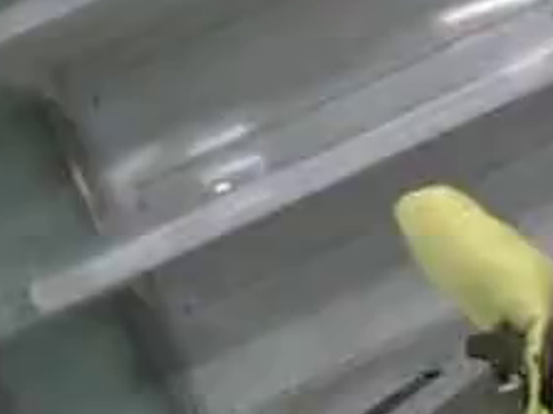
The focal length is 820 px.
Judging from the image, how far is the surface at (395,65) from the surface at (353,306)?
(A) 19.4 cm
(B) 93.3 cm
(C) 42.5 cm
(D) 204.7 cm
C
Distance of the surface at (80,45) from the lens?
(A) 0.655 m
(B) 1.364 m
B
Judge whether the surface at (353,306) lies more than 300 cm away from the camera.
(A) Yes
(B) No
B
